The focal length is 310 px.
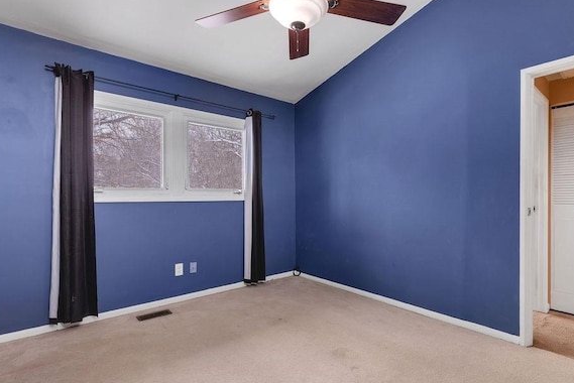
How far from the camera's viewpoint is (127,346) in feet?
7.37

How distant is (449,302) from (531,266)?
70 cm

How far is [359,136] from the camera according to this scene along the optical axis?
3.51m

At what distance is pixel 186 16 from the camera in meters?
2.52

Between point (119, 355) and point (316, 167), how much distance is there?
2861 mm

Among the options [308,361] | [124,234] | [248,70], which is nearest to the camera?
[308,361]

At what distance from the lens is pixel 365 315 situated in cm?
285

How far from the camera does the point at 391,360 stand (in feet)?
6.79

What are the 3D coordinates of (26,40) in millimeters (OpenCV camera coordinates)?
(-2048, -1186, 2423)

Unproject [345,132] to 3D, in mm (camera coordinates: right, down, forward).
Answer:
(687, -694, 3669)

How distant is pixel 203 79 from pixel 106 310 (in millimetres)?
2536

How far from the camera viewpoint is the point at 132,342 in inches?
90.9

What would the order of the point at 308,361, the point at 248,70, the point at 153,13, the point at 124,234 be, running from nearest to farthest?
the point at 308,361 → the point at 153,13 → the point at 124,234 → the point at 248,70

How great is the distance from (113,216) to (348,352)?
2319mm

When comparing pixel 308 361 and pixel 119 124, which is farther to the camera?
pixel 119 124

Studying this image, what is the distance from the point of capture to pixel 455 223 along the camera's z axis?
8.88 ft

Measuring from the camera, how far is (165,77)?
125 inches

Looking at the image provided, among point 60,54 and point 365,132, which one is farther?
point 365,132

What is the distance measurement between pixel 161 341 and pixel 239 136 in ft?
7.86

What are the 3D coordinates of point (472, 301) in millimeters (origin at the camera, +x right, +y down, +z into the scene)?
(1531, 912, 2574)

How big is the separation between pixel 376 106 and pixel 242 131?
1597 millimetres

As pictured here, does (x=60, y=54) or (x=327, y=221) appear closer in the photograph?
(x=60, y=54)

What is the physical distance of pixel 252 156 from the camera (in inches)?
148
